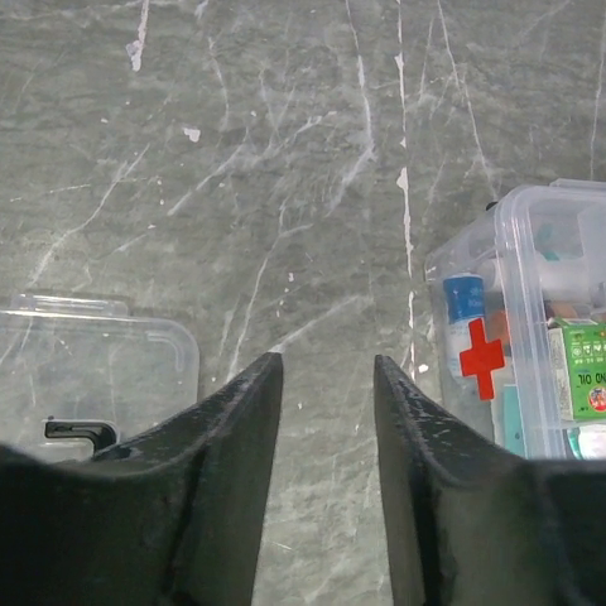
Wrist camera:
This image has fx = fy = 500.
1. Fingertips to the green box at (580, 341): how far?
21 cm.
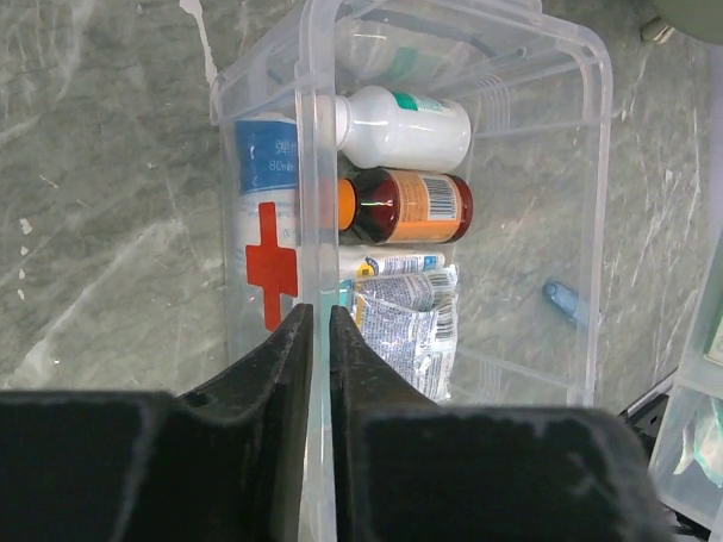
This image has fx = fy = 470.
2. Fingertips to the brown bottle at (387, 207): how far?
12 cm.
